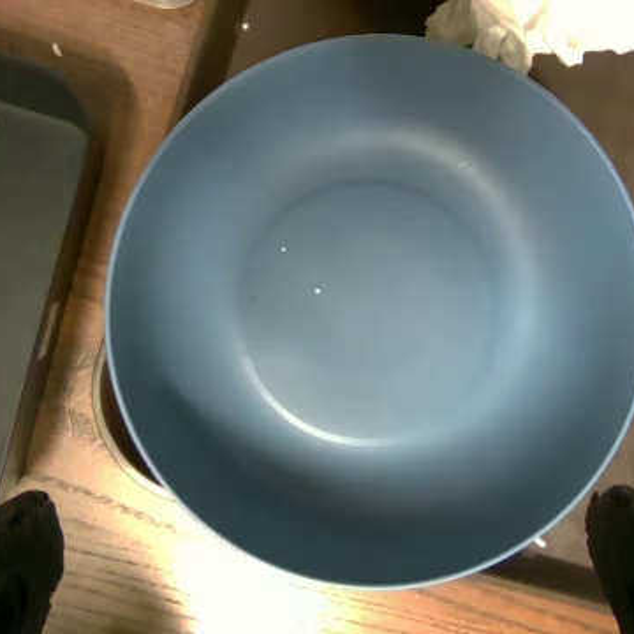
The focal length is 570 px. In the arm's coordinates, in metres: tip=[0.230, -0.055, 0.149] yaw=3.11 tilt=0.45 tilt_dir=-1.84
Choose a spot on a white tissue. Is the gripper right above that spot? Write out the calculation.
White tissue: pixel (515, 29)
Where the gripper would land: (277, 386)
Error right in the picture ≈ 0.095 m
Error up in the picture ≈ 0.151 m
Picture right, in the arm's axes = (cos(yaw), sin(yaw)) = (cos(3.11), sin(3.11)) = (-1.000, 0.032)
Picture up, in the arm's axes = (-sin(yaw), cos(yaw)) = (-0.032, -1.000)
Move = error right · picture right + error up · picture up = 0.095 · (-1.000, 0.032) + 0.151 · (-0.032, -1.000) = (-0.100, -0.148) m
Target = tip + move = (0.230, -0.055) + (-0.100, -0.148) = (0.130, -0.203) m
Distance to move = √((-0.100)² + (-0.148)²) = 0.179 m
Lined up (within 0.02 m)? 0.179 ≥ 0.02, so no
